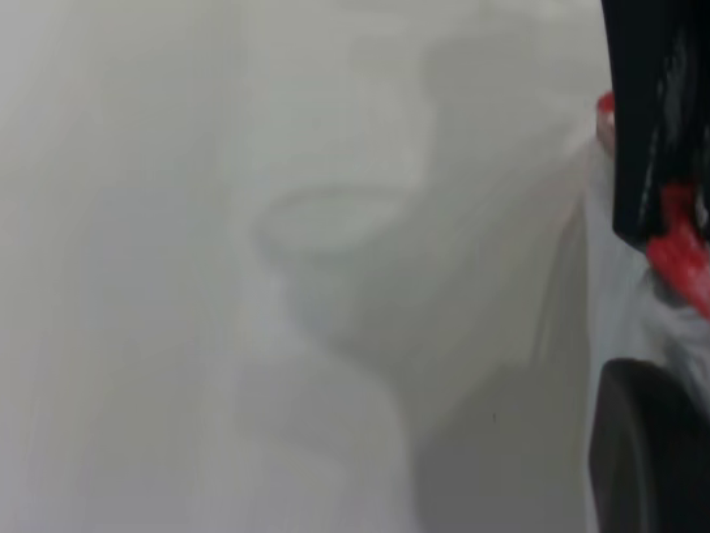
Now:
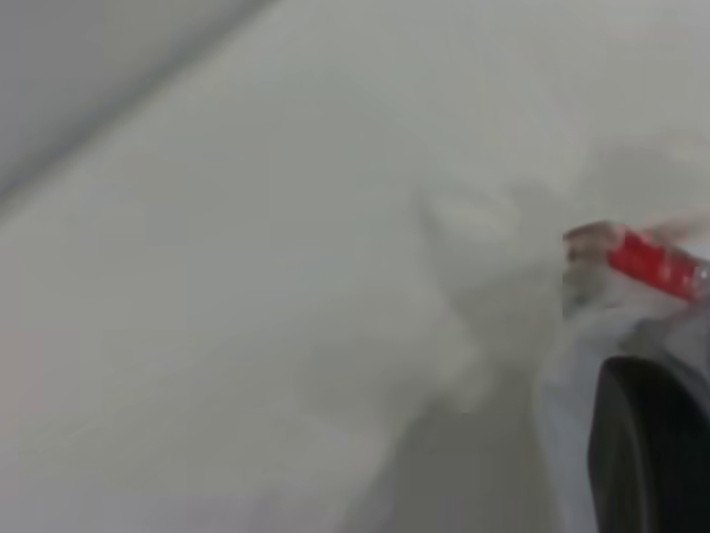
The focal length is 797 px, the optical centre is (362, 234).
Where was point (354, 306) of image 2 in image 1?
[206, 310]
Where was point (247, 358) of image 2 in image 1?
[114, 414]
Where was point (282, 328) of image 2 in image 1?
[140, 366]
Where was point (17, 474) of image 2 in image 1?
out of view
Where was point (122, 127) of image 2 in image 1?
out of view
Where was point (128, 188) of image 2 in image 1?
out of view
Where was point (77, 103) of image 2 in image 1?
out of view
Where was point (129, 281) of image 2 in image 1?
out of view
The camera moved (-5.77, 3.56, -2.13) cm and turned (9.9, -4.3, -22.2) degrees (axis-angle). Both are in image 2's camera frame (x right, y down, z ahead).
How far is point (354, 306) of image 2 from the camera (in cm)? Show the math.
Match in image 1: (206, 310)
Lens distortion: small
With the camera's turn undone = (206, 310) rotated by (-9.9, 4.3, 22.2) degrees = (219, 392)
Parallax in x = 219 - 354 = -135 px
Pixels from centre = 219 - 362 = -143 px
Depth = (focal length · move right - pixels from centre · move ahead) / parallax = (797 · (-5.77) - (-143) · (-2.13)) / (-135) = (-4598.69 - 304.59) / (-135) = -4903.28 / (-135) = 36.3 cm
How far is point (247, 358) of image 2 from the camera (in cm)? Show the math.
Match in image 1: (114, 414)
Lens distortion: small
With the camera's turn undone = (114, 414) rotated by (-9.9, 4.3, 22.2) degrees = (91, 456)
Parallax in x = 91 - 247 = -156 px
Pixels from centre = 91 - 362 = -271 px
Depth = (focal length · move right - pixels from centre · move ahead) / parallax = (797 · (-5.77) - (-271) · (-2.13)) / (-156) = (-4598.69 - 577.23) / (-156) = -5175.92 / (-156) = 33.2 cm
